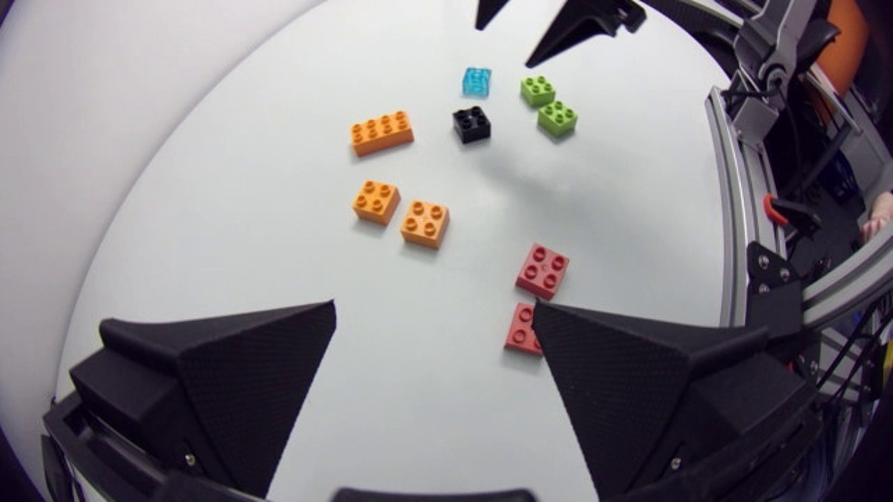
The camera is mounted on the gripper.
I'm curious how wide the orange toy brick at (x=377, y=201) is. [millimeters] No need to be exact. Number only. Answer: 37
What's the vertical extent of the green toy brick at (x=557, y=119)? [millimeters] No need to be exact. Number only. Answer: 23
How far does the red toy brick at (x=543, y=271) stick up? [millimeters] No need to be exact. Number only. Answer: 22
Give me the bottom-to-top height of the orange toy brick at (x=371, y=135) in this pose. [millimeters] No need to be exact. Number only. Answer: 22
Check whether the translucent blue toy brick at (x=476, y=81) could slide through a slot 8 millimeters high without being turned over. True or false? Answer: false
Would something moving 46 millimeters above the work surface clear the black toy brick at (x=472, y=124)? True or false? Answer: true
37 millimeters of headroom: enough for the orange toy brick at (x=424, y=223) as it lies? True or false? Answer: true
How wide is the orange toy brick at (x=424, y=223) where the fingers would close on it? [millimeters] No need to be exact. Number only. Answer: 33
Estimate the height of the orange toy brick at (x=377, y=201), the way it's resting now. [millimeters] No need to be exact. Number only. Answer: 22
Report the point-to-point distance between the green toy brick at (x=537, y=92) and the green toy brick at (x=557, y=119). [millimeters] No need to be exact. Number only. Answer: 50
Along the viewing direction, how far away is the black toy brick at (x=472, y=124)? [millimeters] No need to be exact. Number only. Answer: 304
